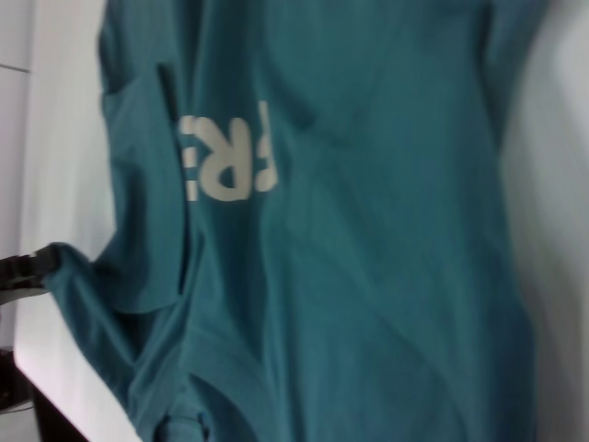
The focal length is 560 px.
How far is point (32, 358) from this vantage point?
708mm

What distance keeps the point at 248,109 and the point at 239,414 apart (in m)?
0.179

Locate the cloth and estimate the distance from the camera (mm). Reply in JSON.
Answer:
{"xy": [368, 277], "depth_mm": 250}

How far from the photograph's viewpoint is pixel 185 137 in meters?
0.367

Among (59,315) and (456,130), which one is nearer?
(456,130)

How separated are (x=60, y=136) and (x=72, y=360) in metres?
0.262

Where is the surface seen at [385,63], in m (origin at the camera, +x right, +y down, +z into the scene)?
(0.038, -0.071, 0.249)

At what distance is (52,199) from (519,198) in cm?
60.3

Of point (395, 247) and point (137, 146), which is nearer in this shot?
point (395, 247)

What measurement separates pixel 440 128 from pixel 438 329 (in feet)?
0.261

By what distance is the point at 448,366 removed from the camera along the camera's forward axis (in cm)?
21.6

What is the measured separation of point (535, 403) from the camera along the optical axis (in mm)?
199

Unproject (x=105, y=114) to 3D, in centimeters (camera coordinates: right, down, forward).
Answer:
(-16.7, -9.4, 48.2)

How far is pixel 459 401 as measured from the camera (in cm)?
21.2

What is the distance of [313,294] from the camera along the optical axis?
10.97 inches

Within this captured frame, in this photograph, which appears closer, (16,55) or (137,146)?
(137,146)

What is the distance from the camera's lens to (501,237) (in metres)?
0.203

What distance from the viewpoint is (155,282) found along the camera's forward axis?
1.371 feet
